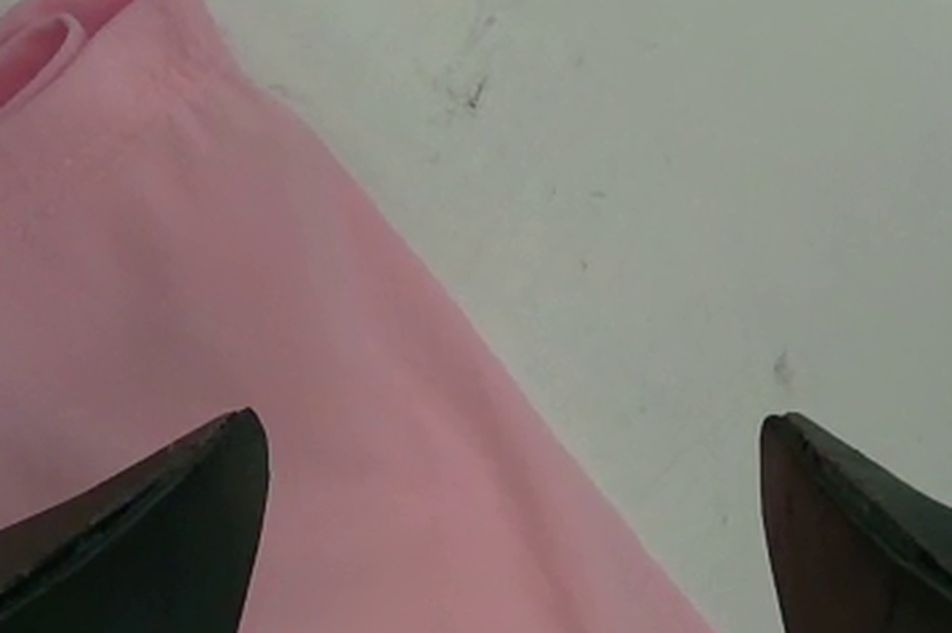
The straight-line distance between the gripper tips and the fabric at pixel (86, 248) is 11.9 centimetres.
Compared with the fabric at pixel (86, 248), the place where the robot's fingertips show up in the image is lower.
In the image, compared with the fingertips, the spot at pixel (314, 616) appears lower.
